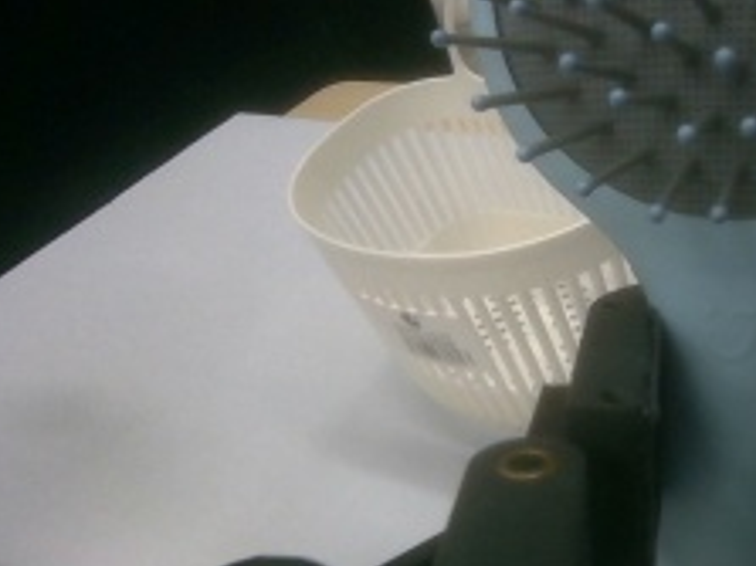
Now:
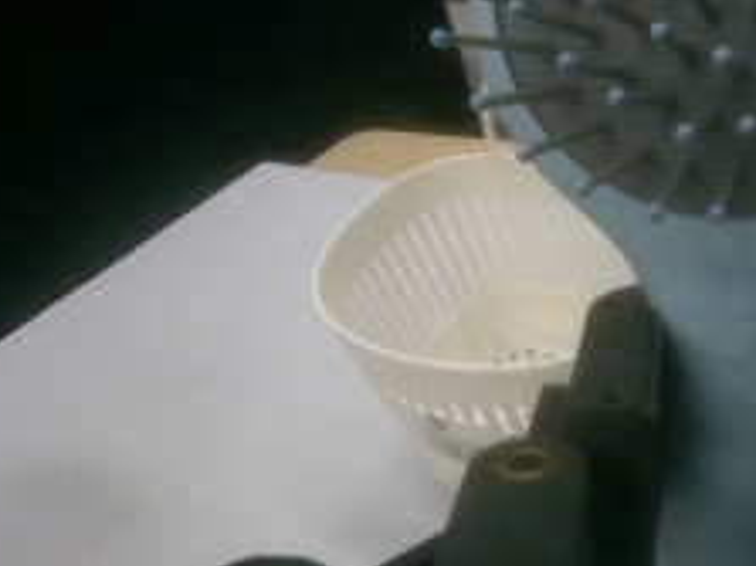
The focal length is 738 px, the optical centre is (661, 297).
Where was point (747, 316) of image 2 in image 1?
moved
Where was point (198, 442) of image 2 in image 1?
[185, 370]
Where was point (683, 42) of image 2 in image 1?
moved
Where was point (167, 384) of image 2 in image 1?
[152, 320]
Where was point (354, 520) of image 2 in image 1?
[339, 431]
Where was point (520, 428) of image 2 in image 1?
[491, 319]
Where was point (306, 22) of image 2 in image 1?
out of view
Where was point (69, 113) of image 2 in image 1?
[37, 77]
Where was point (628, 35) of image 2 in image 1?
moved
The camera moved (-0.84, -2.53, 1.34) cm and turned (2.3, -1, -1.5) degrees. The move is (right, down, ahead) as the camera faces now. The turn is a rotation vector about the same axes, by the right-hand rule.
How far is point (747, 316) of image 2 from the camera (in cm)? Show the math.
Same point in image 1: it moved, so can't triangulate
Estimated depth ≈ 9.0 cm
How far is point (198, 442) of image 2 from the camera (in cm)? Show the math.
Same point in image 1: (185, 370)
Lens distortion: small
Corrected for the turn = (185, 370) rotated by (-2.3, 1, 1.5) degrees = (199, 387)
Shift in y = 387 - 442 = -55 px
Pixels from centre = 387 - 297 = 90 px
Depth = (focal length × move down - pixels from centre × move ahead) / shift = (738 × (-2.53) - 90 × 1.34) / (-55) = (-1867.14 - 120.6) / (-55) = -1987.74 / (-55) = 36.1 cm
